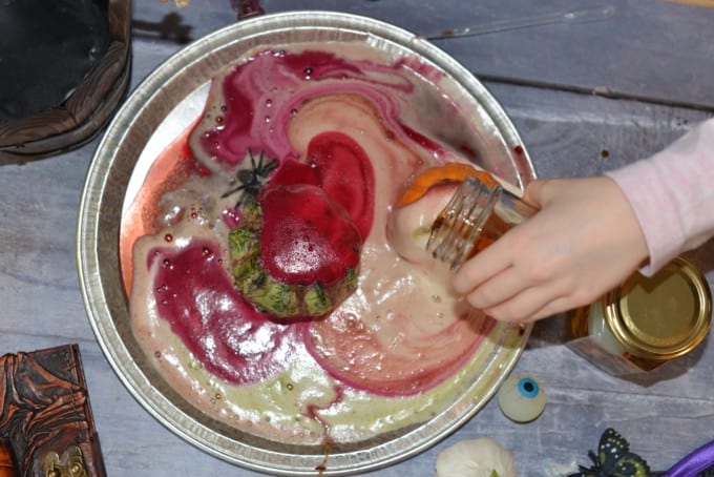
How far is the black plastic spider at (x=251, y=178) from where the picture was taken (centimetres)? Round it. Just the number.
80

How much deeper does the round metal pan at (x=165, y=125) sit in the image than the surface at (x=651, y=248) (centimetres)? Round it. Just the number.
12

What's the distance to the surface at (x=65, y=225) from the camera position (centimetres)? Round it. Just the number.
81

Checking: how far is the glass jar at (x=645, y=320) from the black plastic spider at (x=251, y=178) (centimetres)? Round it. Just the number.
28

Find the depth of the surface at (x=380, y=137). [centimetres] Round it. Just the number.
81

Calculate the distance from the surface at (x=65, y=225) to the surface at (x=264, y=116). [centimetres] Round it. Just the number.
16

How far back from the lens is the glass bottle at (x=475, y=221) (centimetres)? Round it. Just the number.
71

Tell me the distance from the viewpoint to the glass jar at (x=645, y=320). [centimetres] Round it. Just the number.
77

